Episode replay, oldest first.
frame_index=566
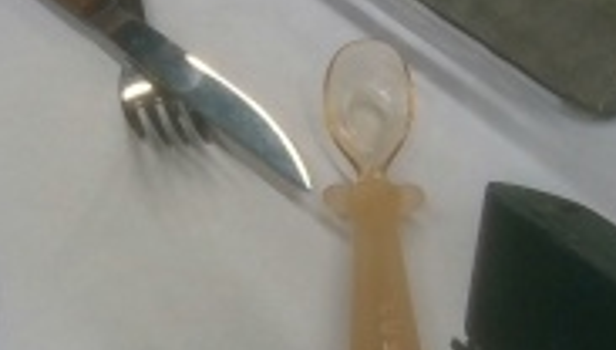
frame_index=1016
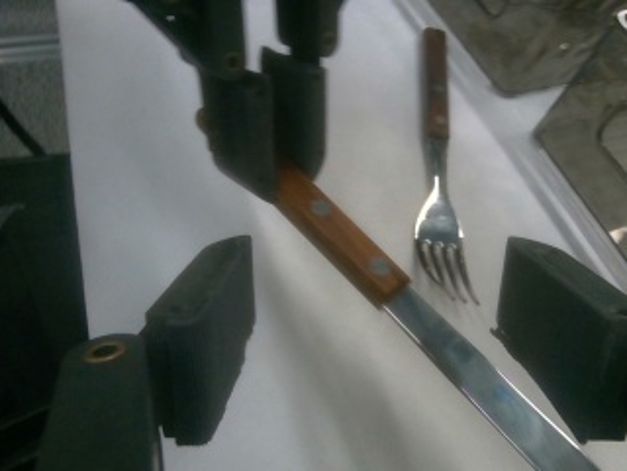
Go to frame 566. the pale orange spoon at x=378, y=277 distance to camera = 19cm
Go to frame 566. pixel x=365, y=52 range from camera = 25cm
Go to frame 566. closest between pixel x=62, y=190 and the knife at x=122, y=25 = Pixel x=62, y=190
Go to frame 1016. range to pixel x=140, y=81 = 23cm
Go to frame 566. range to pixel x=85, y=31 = 26cm
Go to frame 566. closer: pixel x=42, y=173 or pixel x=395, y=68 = Pixel x=42, y=173
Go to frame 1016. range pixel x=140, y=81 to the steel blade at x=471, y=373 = 22cm
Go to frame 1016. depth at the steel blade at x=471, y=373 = 10cm
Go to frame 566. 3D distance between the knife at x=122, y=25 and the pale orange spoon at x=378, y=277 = 13cm
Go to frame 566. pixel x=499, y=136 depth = 24cm
